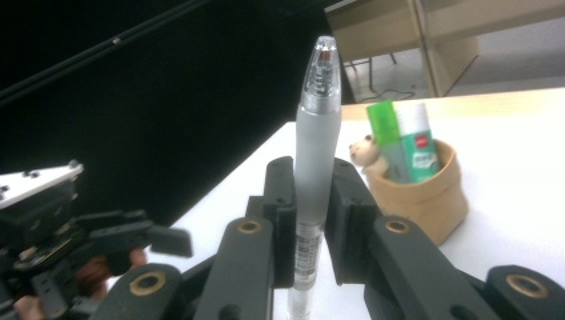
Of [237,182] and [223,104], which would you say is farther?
[223,104]

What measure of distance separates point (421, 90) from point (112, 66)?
5.771 ft

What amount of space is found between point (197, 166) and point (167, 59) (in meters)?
0.442

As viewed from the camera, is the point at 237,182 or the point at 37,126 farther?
the point at 37,126

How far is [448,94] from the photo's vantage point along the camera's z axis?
1710mm

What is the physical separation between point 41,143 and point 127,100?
30.2 cm

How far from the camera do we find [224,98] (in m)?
1.271

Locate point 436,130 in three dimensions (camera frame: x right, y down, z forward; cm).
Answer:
(21.1, -4.2, 39.1)

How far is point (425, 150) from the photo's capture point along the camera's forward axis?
0.242 m

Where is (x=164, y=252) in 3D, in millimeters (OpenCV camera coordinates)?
(-101, 79, 248)

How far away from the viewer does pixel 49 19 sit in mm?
944

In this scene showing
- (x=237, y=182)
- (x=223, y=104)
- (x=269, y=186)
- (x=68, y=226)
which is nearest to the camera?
(x=269, y=186)

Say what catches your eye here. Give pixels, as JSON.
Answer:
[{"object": "clear pen", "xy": [315, 160]}]

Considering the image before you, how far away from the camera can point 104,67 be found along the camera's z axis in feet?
3.380

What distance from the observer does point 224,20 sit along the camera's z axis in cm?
124.5

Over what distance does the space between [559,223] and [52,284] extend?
0.373 metres

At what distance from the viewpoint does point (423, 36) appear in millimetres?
1539

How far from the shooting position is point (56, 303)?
0.594ft
